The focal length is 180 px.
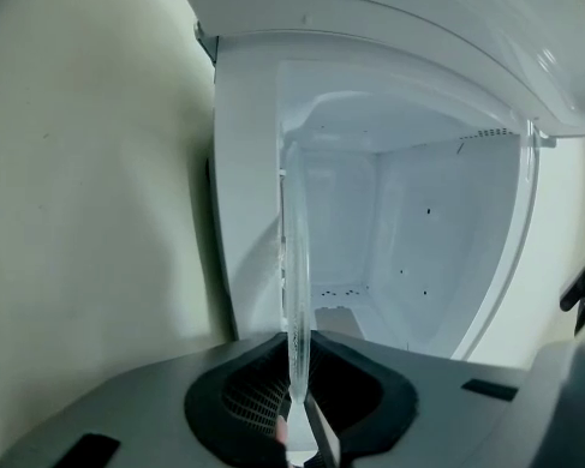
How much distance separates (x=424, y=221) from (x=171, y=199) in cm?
26.6

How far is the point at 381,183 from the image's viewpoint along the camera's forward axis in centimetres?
30.3

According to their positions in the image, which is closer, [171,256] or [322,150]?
[171,256]

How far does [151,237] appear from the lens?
0.219 ft

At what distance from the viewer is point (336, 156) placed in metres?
0.298

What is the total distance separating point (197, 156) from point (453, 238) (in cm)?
24.6

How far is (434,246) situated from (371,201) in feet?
0.516

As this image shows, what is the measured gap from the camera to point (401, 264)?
0.253 m

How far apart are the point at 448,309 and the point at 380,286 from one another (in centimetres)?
15.4

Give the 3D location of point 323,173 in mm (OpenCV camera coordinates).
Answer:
(54, -107, 308)

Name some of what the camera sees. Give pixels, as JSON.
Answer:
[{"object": "turntable plate", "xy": [296, 286]}]

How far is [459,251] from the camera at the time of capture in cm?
15.0

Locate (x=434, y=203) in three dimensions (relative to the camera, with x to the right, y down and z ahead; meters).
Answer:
(0.176, -0.040, 0.190)

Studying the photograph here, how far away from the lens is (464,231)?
14.4cm

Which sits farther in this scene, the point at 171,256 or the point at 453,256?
the point at 453,256

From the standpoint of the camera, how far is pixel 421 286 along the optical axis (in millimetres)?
206

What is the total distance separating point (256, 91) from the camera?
0.277 ft

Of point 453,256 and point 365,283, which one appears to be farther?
point 365,283
